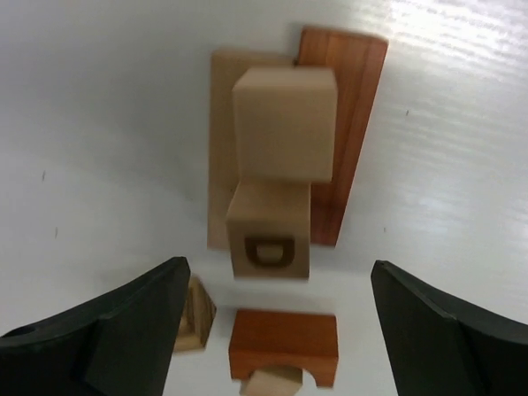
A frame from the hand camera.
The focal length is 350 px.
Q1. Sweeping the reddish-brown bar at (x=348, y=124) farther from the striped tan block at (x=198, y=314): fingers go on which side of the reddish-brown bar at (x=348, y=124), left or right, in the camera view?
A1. left

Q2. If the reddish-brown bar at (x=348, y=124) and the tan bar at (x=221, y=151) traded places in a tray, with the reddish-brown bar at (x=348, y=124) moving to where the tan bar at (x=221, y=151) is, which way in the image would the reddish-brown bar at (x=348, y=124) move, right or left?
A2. left

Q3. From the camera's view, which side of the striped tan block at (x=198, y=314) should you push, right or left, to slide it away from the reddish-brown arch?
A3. right

